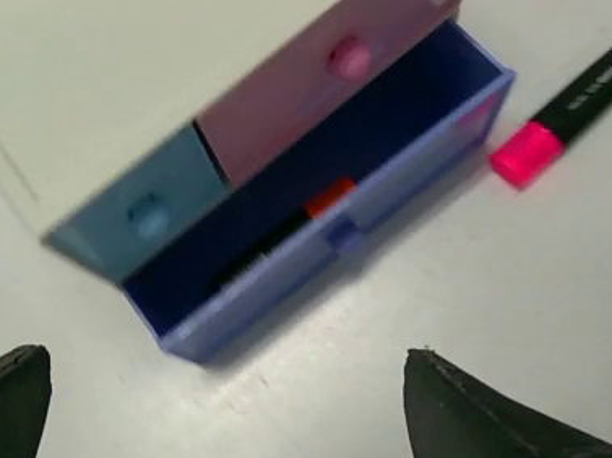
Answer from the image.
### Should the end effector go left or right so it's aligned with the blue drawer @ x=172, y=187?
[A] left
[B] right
A

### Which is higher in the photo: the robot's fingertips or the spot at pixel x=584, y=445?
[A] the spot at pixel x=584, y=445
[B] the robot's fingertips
B

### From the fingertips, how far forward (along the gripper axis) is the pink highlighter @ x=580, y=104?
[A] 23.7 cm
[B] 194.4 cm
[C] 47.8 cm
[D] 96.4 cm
A

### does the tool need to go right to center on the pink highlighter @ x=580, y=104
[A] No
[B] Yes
B

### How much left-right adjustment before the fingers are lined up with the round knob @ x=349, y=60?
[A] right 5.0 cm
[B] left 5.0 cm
A

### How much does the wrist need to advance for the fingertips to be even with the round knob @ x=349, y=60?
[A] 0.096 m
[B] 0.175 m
B

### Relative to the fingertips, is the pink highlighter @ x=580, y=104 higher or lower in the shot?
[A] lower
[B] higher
B

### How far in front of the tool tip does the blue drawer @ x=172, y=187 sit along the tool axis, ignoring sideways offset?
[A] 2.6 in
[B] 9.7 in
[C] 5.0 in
C

